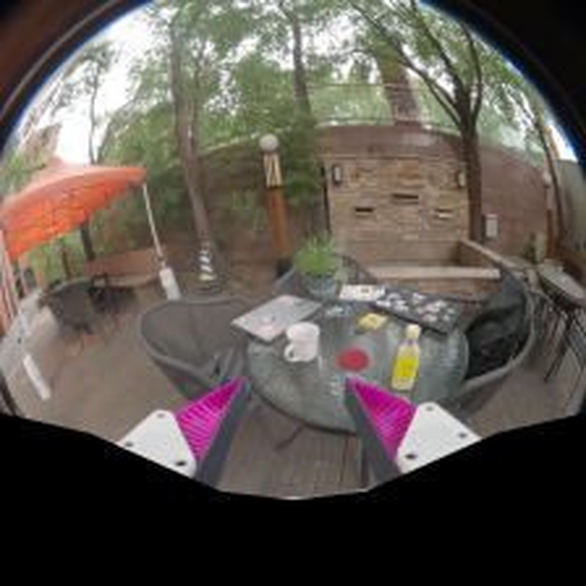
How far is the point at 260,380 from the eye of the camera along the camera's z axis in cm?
59.8

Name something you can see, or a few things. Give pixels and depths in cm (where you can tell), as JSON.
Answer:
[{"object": "wooden deck", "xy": [105, 393]}, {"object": "lamp post", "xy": [273, 189], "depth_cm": 268.6}, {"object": "round glass patio table", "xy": [275, 375]}, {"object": "yellow bottle", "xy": [404, 362], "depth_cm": 47.2}, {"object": "white cup", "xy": [302, 341], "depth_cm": 60.6}, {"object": "small red dish", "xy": [357, 359], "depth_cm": 63.3}]

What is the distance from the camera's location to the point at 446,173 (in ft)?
8.838

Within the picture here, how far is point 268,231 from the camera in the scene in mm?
3030

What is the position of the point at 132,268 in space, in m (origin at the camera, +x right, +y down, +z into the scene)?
(-2.900, -0.421, 3.308)

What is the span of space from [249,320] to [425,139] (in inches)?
154.30

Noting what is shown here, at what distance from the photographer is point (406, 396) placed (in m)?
0.465

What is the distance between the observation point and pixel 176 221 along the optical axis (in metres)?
3.533

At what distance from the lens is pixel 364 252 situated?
357.5 centimetres

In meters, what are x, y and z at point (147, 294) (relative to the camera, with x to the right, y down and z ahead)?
(-2.222, 0.039, 2.951)

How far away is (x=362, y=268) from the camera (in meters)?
1.453

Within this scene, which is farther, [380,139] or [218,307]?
[380,139]

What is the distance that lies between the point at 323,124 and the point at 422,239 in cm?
252.8

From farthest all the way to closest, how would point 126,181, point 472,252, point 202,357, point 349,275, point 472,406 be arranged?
point 472,252 > point 126,181 > point 349,275 > point 202,357 > point 472,406

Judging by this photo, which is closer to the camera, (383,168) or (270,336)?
(270,336)

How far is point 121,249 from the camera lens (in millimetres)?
3843

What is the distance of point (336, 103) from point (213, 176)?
2.486m

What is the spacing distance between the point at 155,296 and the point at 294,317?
3.078 m
